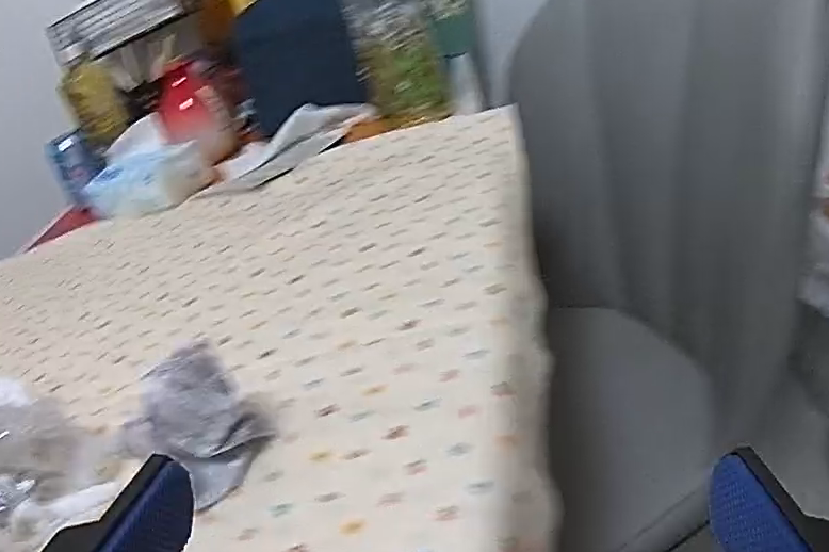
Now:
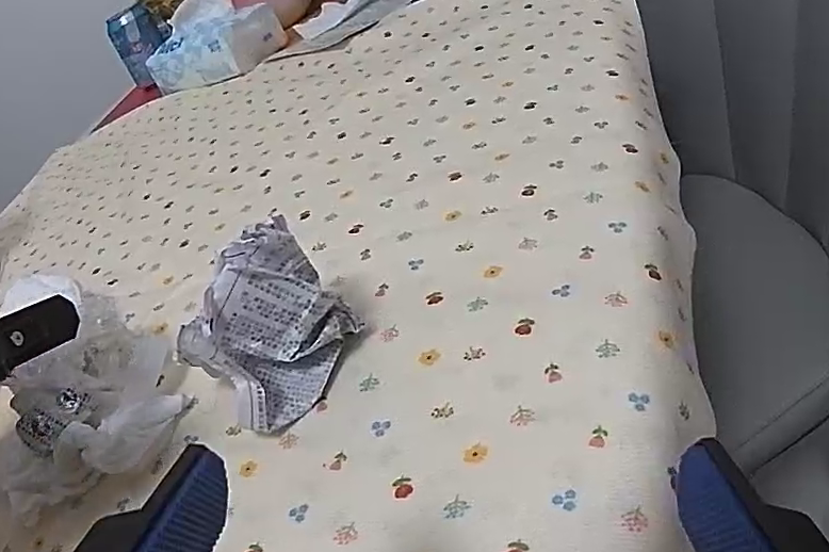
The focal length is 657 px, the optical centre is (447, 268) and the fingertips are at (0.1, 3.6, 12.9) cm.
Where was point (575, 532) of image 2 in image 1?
out of view
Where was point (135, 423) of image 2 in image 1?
[80, 503]
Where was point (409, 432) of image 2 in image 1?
[303, 512]
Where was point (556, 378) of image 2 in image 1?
[418, 471]
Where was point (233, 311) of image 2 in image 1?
[163, 414]
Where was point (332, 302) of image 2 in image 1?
[246, 410]
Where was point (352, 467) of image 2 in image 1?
[257, 538]
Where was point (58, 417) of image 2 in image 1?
[10, 495]
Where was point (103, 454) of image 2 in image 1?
[52, 527]
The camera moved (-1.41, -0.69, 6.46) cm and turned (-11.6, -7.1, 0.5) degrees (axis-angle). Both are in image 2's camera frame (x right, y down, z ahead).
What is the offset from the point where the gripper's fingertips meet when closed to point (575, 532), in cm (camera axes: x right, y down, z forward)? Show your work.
Same point in image 1: out of view, so can't triangulate
Depth ≈ 17.2 cm
Right of the camera ≈ 3.6 cm
Down from the camera ≈ 7.4 cm
Offset = (right, down, depth) - fingertips = (3.6, 7.4, 17.2) - (0.1, 3.6, 12.9) = (3.5, 3.8, 4.3) cm
Between the fingers? no
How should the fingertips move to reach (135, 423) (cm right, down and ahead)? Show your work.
Same point in image 1: (80, 503)
Lens distortion: too large to triangulate
Depth ≈ 26.3 cm
Right of the camera ≈ -13.9 cm
Down from the camera ≈ 6.9 cm
Offset = (right, down, depth) - fingertips = (-13.9, 6.9, 26.3) - (0.1, 3.6, 12.9) = (-14.0, 3.3, 13.4) cm
Between the fingers? no
